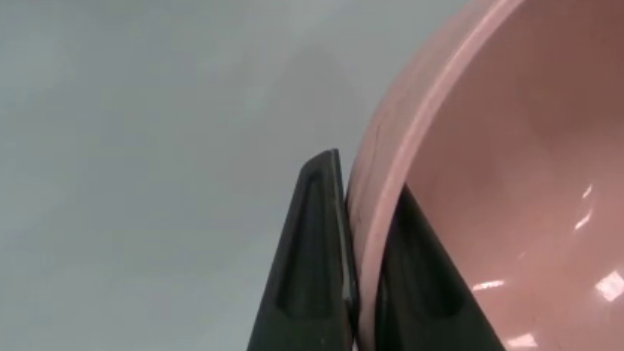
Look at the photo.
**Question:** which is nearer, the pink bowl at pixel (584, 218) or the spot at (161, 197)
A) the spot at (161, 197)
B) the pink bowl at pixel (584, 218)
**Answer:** B

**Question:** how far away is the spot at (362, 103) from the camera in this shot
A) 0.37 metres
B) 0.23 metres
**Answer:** B

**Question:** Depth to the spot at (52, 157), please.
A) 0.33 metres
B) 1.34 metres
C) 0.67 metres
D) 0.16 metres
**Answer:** D

